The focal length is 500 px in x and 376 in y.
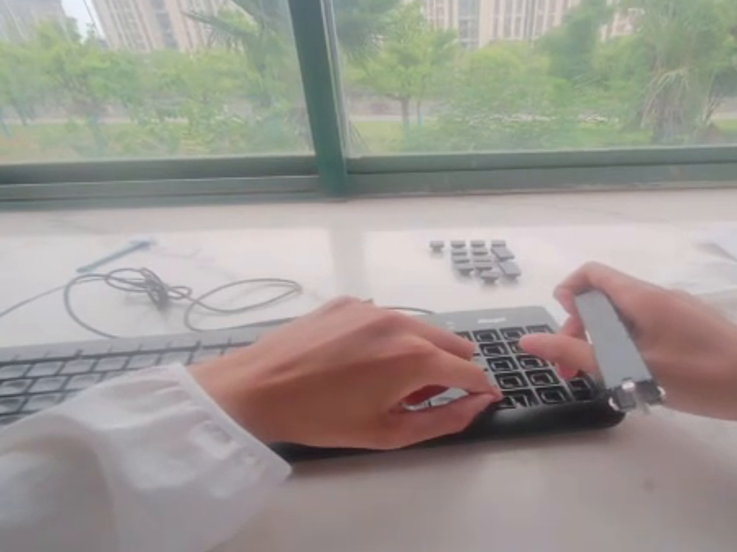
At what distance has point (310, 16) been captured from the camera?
67.3 centimetres

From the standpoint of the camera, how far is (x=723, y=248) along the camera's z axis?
49.8cm

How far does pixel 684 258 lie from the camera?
18.65 inches

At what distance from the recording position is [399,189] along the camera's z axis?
0.80 meters

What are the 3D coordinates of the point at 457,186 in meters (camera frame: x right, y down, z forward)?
(0.141, -0.178, 0.800)

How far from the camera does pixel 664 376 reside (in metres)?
0.20

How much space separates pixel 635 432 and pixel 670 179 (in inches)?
29.50

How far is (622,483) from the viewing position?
210 mm

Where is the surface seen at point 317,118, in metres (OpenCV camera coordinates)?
(-0.062, -0.272, 0.737)

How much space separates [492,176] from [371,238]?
0.31 metres

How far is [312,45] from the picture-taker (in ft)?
2.25

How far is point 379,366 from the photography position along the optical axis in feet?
0.67

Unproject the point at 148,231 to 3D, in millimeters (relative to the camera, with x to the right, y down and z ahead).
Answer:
(-274, -70, 697)

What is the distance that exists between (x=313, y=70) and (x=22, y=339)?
21.24 inches

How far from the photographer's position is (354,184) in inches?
31.73
